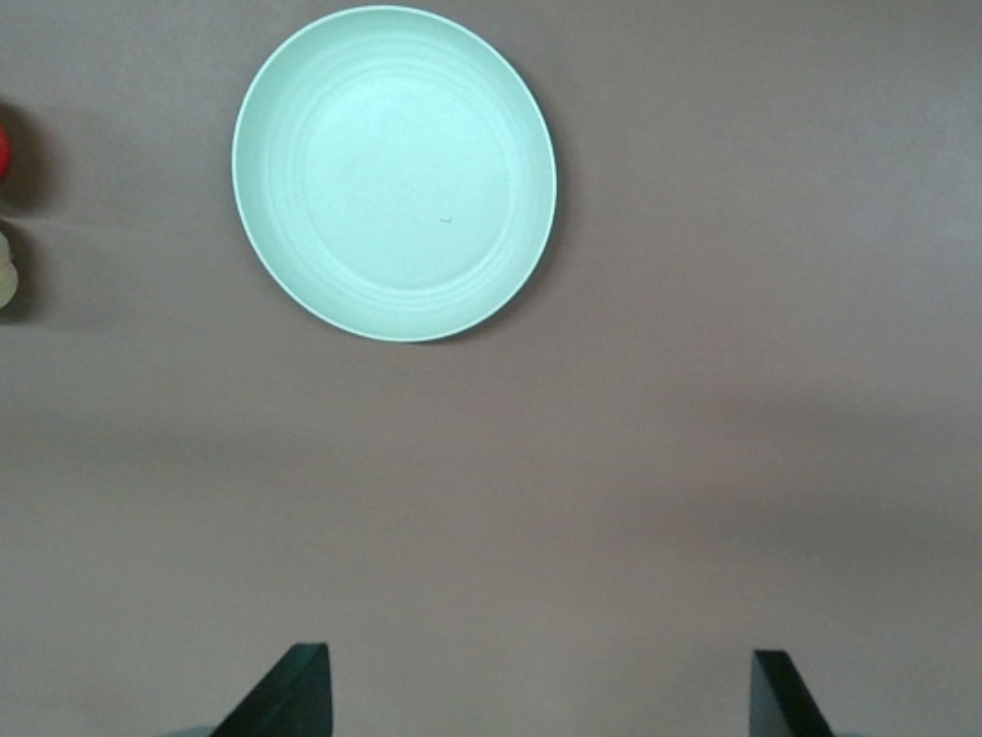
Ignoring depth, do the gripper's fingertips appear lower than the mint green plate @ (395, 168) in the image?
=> Yep
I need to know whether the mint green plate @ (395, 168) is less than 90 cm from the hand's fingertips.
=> Yep
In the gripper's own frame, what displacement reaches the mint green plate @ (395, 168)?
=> Left by 13.0 cm, up by 18.8 cm and forward by 37.8 cm
